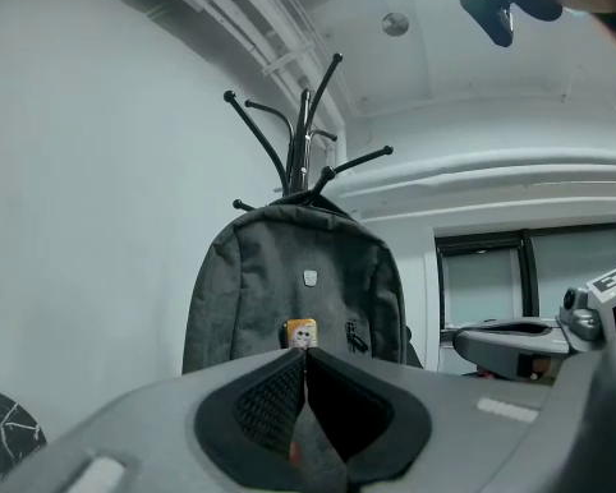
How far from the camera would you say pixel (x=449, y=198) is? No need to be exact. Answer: 139 cm.
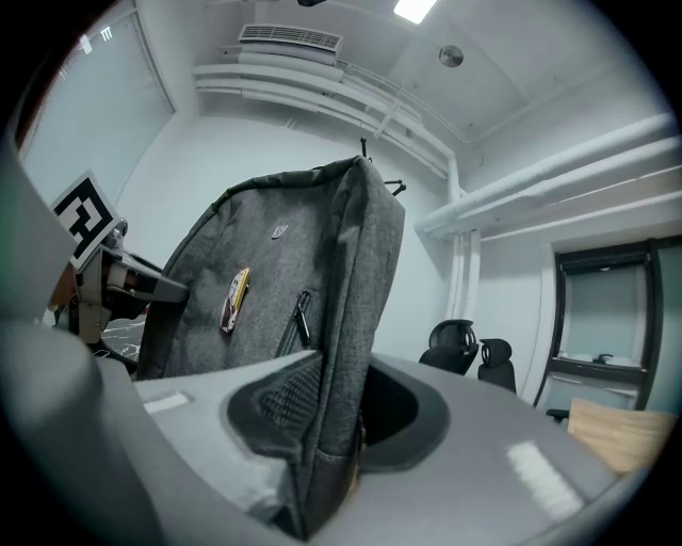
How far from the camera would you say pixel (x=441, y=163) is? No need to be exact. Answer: 142 cm.
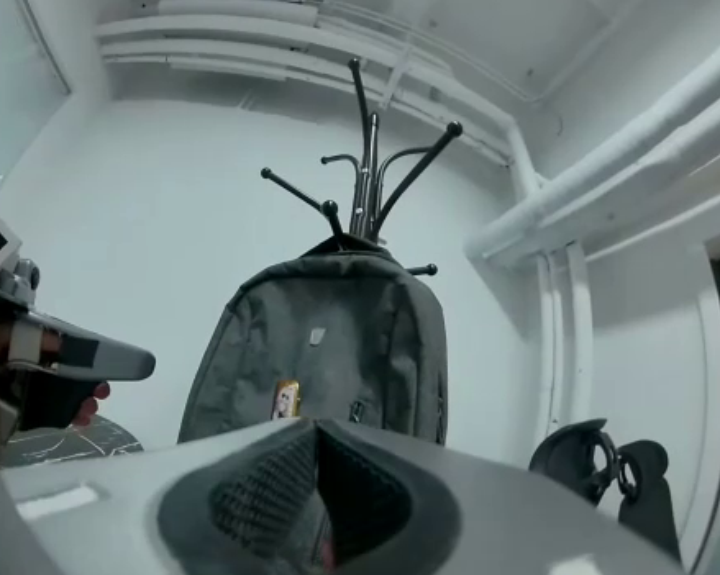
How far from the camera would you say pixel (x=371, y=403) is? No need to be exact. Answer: 23 cm.
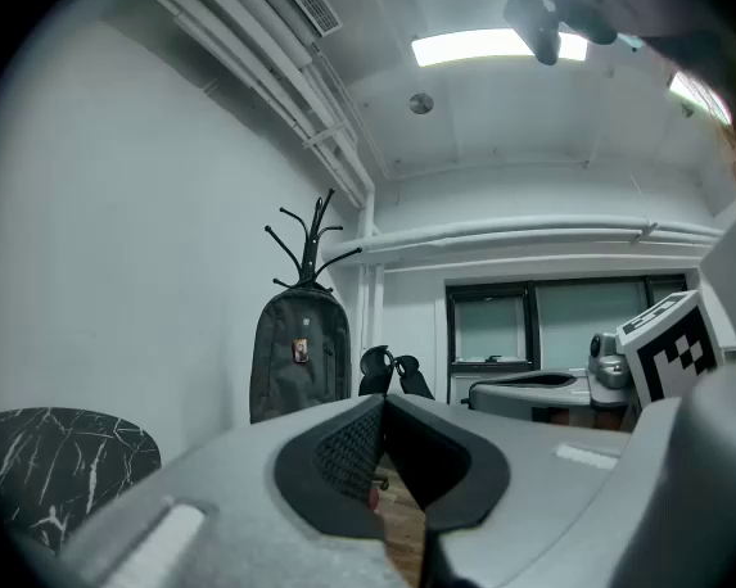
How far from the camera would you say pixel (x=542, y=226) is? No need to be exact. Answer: 111 cm.
